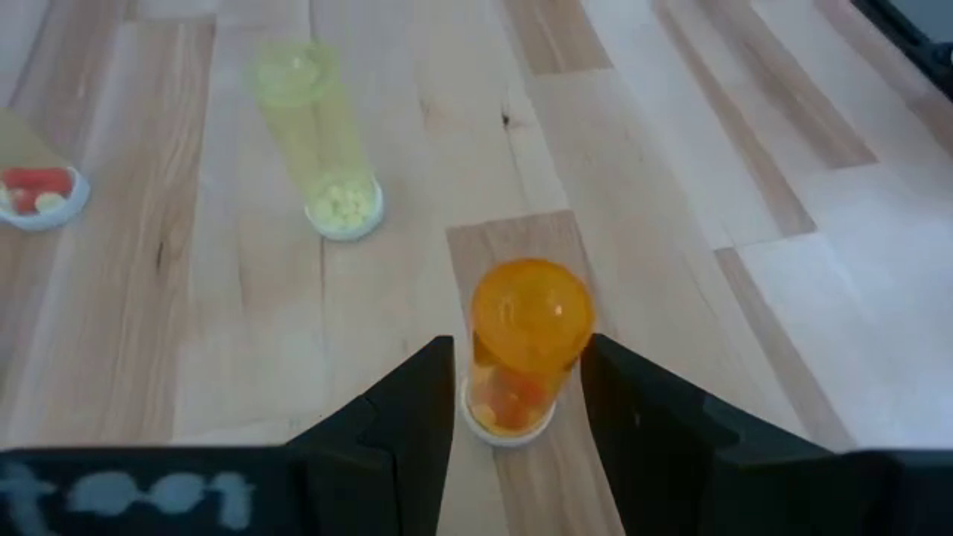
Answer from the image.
moving the gripper 1 cm forward: do the fingertips end up past the pale yellow pill bottle seen at (295,75)?
no
Image-space vertical direction needed to move the small orange translucent pill bottle seen at (530,307) onto the pale yellow pill bottle seen at (295,75): up or down?
up
Which horizontal direction in the frame leads the small orange translucent pill bottle seen at (530,307) to the pale yellow pill bottle seen at (295,75)?
left
